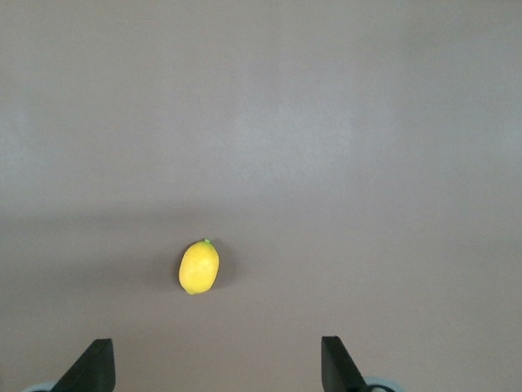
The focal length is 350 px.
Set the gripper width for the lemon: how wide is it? About 6.3 cm.
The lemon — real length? About 9.2 cm.
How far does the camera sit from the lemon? About 55.2 cm.
